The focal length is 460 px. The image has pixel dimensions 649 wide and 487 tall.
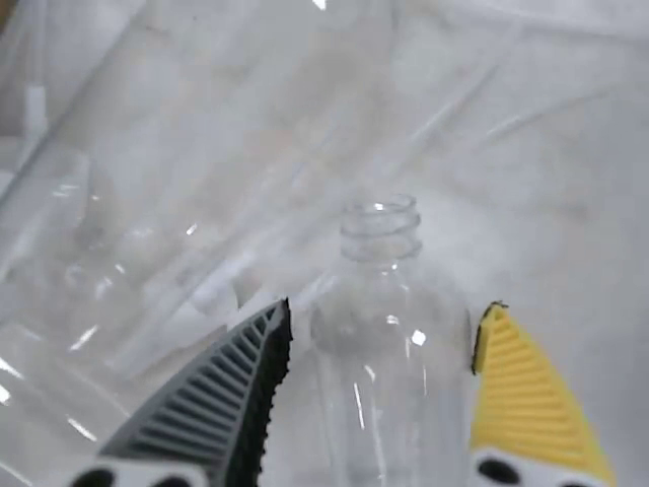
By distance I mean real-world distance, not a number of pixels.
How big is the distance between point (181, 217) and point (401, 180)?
60 mm

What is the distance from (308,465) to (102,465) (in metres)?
0.10

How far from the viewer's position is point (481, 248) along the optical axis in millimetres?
131

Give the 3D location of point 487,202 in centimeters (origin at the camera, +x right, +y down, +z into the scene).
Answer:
(4.4, -1.2, 12.6)

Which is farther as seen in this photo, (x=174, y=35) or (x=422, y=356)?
(x=422, y=356)

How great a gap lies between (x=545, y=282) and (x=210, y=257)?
0.318ft

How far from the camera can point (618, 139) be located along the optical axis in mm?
119

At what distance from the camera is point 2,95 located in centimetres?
11.3

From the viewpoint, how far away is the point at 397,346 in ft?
0.44

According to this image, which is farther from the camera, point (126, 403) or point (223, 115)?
point (126, 403)

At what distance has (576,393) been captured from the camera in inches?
5.81

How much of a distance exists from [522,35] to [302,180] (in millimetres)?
64

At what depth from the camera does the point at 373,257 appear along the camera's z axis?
131 millimetres

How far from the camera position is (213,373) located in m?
0.10

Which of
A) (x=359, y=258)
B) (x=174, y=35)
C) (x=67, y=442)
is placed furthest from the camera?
(x=67, y=442)

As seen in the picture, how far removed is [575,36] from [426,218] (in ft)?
0.18

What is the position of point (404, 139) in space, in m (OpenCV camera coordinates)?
(0.020, -0.027, 0.118)

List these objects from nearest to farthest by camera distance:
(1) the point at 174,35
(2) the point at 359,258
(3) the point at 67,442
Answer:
(1) the point at 174,35 < (2) the point at 359,258 < (3) the point at 67,442

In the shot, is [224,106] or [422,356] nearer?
[224,106]

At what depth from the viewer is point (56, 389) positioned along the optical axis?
147 millimetres

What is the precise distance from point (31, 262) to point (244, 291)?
0.194 ft

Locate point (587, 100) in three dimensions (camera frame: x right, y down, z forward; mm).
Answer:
(66, -37, 116)

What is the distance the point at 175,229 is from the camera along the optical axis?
0.13 metres
